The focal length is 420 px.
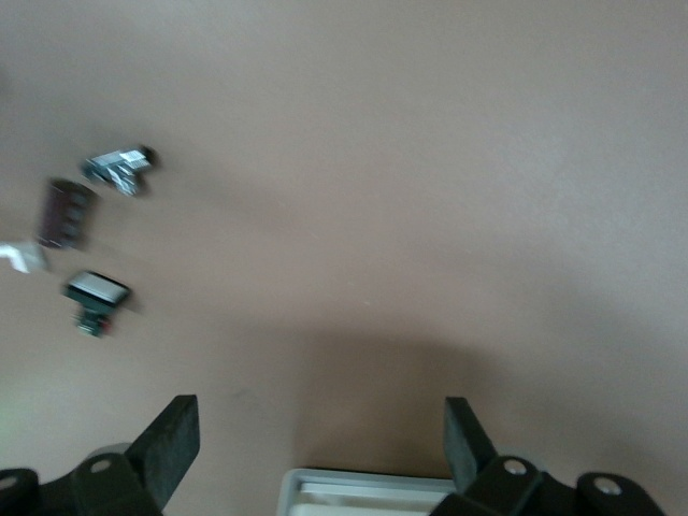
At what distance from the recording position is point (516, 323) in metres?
0.420

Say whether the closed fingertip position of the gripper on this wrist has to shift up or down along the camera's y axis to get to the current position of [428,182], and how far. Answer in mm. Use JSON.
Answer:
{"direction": "up", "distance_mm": 136}

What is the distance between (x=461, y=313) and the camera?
0.419 metres

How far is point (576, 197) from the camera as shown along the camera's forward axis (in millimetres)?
380

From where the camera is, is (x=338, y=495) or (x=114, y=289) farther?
(x=338, y=495)

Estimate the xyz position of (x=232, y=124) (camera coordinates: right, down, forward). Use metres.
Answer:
(-0.103, -0.124, 0.372)

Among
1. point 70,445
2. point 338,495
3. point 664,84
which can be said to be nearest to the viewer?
point 664,84

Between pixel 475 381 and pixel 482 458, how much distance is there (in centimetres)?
34.9

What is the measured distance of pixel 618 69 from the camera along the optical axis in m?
0.346

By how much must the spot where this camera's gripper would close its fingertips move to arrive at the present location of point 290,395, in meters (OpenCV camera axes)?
(-0.052, 0.083, 0.293)

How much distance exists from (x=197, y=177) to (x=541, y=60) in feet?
1.046

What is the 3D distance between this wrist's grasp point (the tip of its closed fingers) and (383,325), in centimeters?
26.7

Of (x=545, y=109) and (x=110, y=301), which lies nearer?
(x=545, y=109)

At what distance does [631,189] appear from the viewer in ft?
1.232

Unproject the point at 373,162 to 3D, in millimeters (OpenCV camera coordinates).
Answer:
(24, -90, 378)

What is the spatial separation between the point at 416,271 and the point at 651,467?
35.8 cm

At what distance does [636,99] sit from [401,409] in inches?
14.53

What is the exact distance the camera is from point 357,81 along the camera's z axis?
0.357 m

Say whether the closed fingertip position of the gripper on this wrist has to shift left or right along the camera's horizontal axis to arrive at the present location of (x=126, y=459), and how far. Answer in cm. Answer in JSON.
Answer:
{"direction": "left", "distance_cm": 4.6}

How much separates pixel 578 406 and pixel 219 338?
1.287ft

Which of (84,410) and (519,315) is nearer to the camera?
(519,315)

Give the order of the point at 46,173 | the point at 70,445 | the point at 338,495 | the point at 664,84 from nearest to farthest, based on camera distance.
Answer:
the point at 664,84
the point at 46,173
the point at 338,495
the point at 70,445

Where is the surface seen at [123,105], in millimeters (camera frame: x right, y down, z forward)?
(-201, -141, 371)

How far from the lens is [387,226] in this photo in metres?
0.395

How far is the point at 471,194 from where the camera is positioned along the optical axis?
38.3 cm

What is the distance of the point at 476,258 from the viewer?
0.401m
